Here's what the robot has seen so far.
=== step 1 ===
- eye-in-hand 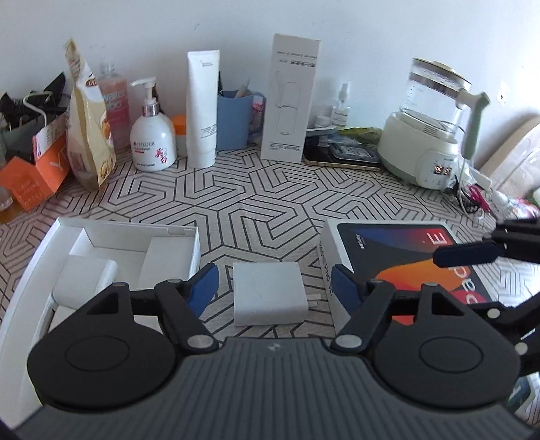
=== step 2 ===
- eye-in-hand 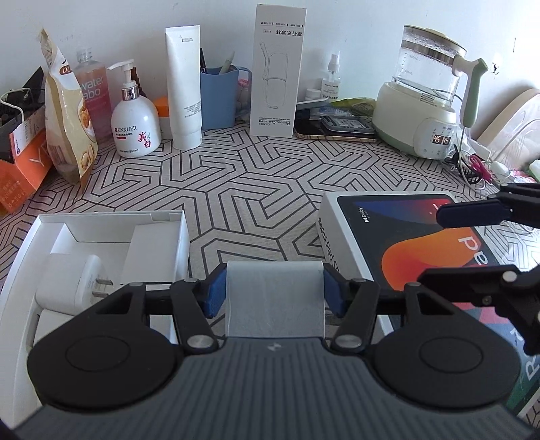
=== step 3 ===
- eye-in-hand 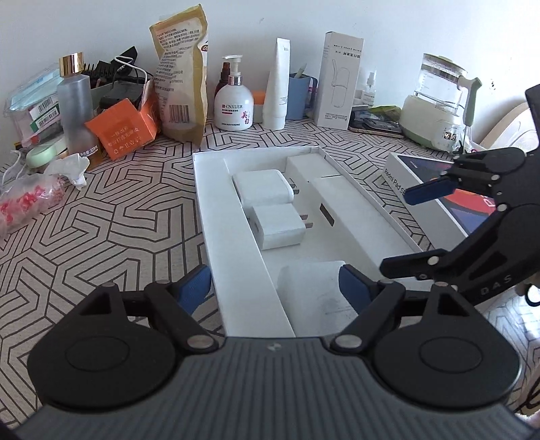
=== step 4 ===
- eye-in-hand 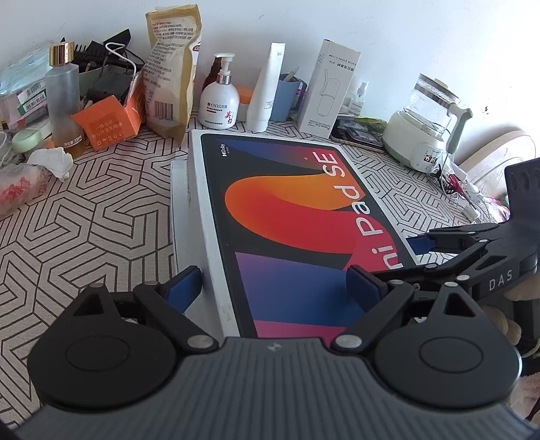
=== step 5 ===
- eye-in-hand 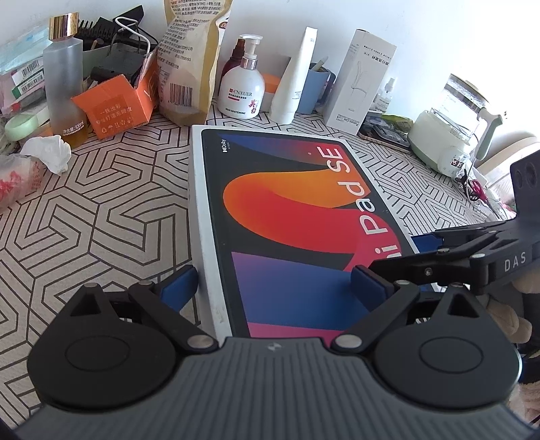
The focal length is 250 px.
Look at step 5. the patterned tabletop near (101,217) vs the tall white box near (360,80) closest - the patterned tabletop
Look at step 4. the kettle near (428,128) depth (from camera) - 508 mm
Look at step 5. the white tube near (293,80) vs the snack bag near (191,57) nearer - the snack bag
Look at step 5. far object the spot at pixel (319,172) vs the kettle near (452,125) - the kettle near (452,125)
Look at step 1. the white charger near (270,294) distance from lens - 193 mm
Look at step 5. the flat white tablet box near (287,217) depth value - 172 mm
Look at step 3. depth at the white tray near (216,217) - 205 mm
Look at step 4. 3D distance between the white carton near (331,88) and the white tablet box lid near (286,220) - 411 mm
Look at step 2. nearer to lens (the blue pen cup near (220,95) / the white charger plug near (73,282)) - the white charger plug
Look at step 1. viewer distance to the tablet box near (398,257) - 221 mm
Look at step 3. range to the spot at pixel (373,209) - 241 mm
